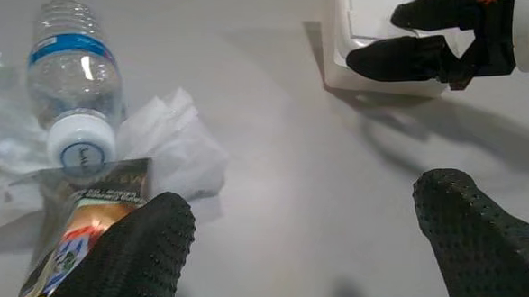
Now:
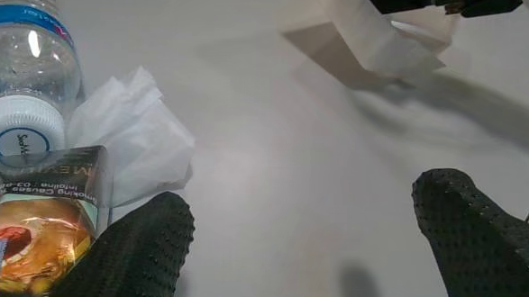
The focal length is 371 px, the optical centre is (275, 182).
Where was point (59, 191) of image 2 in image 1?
[122, 197]
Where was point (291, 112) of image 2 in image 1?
[310, 127]
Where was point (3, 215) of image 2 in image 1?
[82, 216]
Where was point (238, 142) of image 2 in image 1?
[263, 154]
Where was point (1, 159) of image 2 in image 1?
[65, 170]
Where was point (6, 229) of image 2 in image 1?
[87, 228]
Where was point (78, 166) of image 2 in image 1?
[134, 175]
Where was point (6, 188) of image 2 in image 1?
[82, 194]
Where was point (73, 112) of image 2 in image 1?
[120, 126]
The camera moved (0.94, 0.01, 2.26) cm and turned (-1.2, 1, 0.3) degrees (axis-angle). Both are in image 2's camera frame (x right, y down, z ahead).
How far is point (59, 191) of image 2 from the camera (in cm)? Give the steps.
Same point in image 1: (122, 197)
Lens distortion: small
With the camera's turn undone = (122, 197) rotated by (1.2, -1, -0.3) degrees = (115, 190)
Disparity in x = 115 − 59 = 56 px
Pixels from centre = 115 − 275 = -160 px
Depth = (focal length × move right − pixels from centre × move ahead) / disparity = (371 × 0.94 − (-160) × 2.26) / 56 = (348.74 − (-361.6)) / 56 = 710.34 / 56 = 12.7 cm
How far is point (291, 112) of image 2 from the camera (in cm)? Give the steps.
Same point in image 1: (310, 127)
Lens distortion: small
With the camera's turn undone = (310, 127) rotated by (1.2, -1, -0.3) degrees = (303, 119)
Disparity in x = 303 − 291 = 12 px
Pixels from centre = 303 − 275 = 28 px
Depth = (focal length × move right − pixels from centre × move ahead) / disparity = (371 × 0.94 − 28 × 2.26) / 12 = (348.74 − 63.28) / 12 = 285.46 / 12 = 23.8 cm
